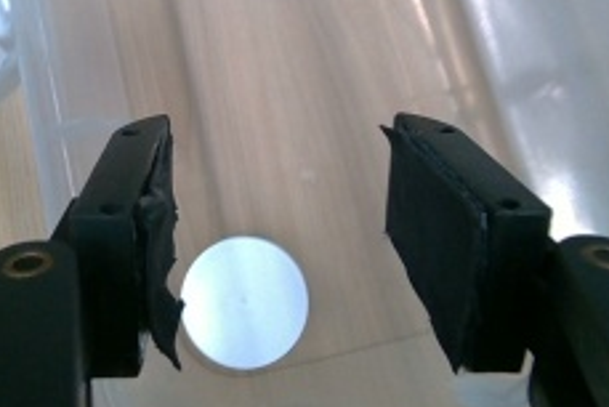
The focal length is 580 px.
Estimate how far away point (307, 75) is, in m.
0.250
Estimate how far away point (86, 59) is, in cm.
25.7
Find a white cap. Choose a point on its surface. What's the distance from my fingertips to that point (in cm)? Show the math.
Where the fingertips would meet: at (278, 153), depth ≈ 11.2 cm
White cap: at (248, 304), depth ≈ 17.8 cm
Ahead = object depth - fingertip depth = 17.8 - 11.2 = 6.6 cm
Right of the fingertips ≈ -0.4 cm
Down from the fingertips ≈ 5.0 cm
Distance = sqrt(ahead^2 + right^2 + down^2) = sqrt(6.6^2 + (-0.4)^2 + 5.0^2) = 8.3 cm
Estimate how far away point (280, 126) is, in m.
0.246
